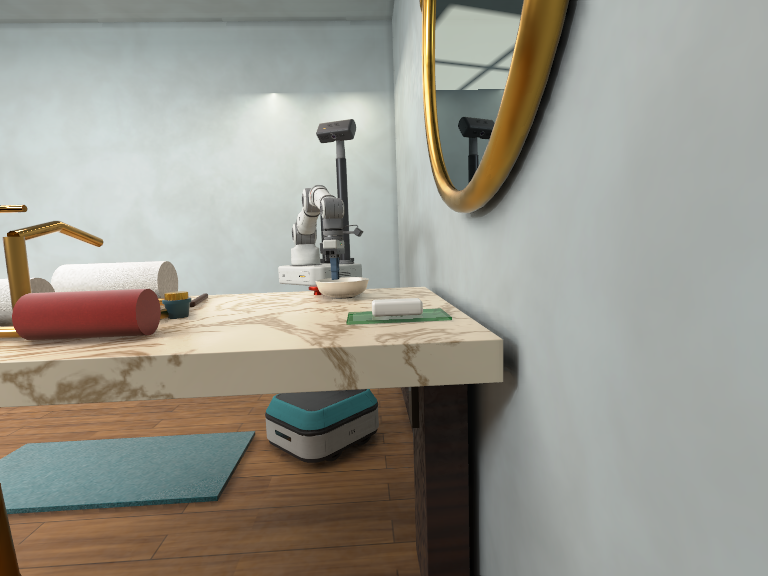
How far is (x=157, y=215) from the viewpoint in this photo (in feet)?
9.964

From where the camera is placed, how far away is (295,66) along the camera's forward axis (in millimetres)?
2975

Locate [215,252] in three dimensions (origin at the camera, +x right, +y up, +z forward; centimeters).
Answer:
(-128.9, 27.2, 308.7)

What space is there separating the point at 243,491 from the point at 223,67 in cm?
282.5

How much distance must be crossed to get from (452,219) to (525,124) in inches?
24.50

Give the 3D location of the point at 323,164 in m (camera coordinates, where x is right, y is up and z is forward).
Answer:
(-0.459, 0.936, 3.059)

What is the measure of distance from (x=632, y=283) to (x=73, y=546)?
198.6 cm

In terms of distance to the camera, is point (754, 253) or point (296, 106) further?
point (296, 106)

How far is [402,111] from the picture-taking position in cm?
250.9

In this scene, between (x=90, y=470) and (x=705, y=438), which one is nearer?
(x=705, y=438)

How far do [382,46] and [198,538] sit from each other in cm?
317.6

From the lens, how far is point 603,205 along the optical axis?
460 millimetres

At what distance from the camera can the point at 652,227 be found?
0.383 m

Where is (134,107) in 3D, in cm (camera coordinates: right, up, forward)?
(-182.4, 131.9, 294.9)

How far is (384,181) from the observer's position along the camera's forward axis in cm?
309.5

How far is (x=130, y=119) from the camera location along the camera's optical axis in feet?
9.699

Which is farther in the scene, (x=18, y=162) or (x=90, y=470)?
(x=18, y=162)

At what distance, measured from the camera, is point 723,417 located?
1.031 ft

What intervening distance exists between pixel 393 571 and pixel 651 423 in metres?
1.230

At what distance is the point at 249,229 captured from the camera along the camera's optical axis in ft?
10.111

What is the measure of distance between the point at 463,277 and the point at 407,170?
55.43 inches

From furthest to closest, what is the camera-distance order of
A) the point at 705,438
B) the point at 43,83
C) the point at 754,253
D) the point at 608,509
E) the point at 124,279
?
the point at 43,83 → the point at 124,279 → the point at 608,509 → the point at 705,438 → the point at 754,253

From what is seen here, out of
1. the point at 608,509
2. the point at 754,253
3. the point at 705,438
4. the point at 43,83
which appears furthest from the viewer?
the point at 43,83
